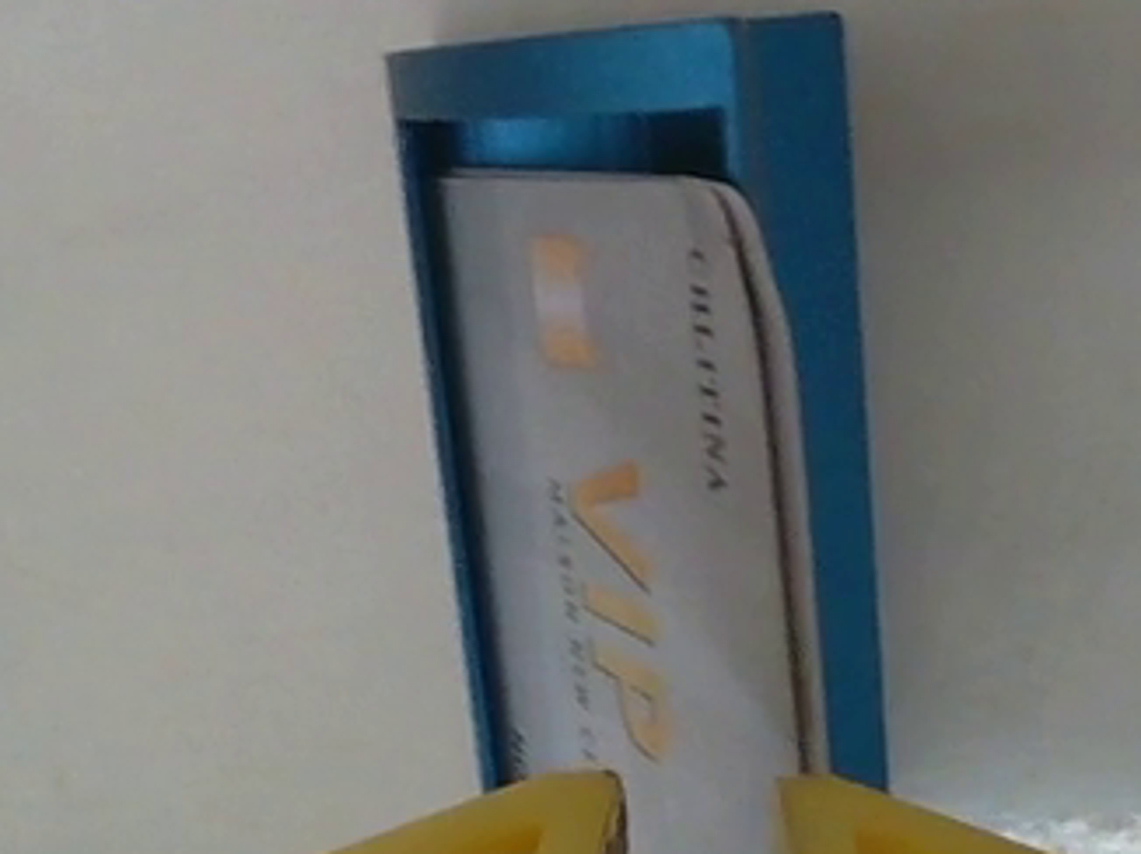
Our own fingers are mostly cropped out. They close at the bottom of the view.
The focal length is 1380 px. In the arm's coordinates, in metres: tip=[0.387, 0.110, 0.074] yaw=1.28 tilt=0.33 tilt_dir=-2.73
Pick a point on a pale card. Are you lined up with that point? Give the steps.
Pale card: pixel (621, 523)
Spot straight below the gripper: (735, 742)
Offset right in the image ≈ -0.011 m
Offset up in the image ≈ 0.013 m
Image right, in the arm's axes = (cos(yaw), sin(yaw)) = (cos(1.28), sin(1.28)) = (0.287, 0.958)
Image up, in the arm's axes = (-sin(yaw), cos(yaw)) = (-0.958, 0.287)
Move = offset right × image right + offset up × image up = -0.011 × (0.287, 0.958) + 0.013 × (-0.958, 0.287) = (-0.016, -0.007) m
Goal = tip + move = (0.387, 0.110) + (-0.016, -0.007) = (0.371, 0.103) m
Distance to move = √((-0.016)² + (-0.007)²) = 0.017 m
Lined up (within 0.02 m)? 0.017 < 0.02, so yes
